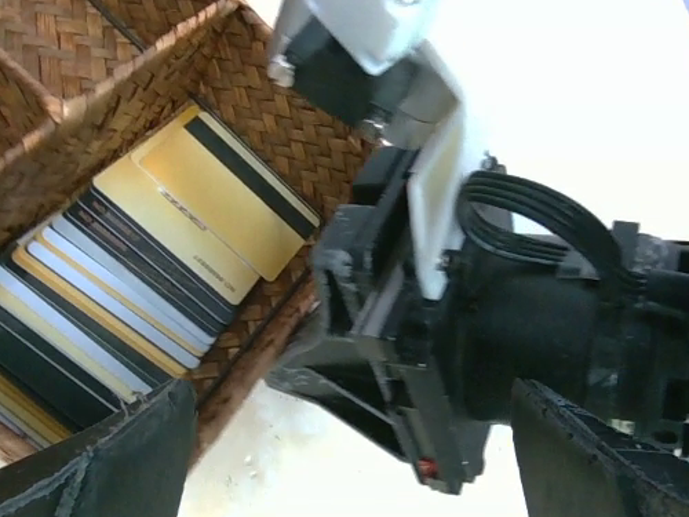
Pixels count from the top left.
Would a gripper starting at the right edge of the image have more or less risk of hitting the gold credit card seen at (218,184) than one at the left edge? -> less
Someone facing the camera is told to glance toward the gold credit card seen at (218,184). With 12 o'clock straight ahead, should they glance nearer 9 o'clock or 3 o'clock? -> 3 o'clock
